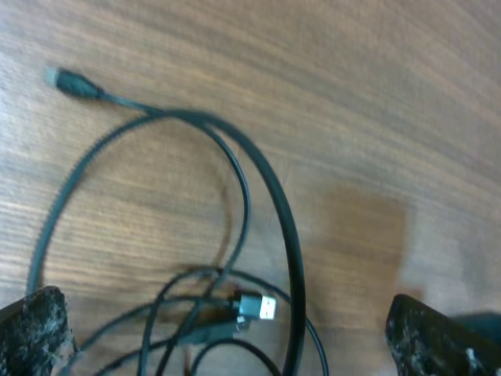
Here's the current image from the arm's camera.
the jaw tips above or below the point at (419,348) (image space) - above
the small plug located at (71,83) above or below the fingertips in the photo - above
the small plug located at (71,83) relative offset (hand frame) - 77mm to the left, 46mm up, 98mm forward
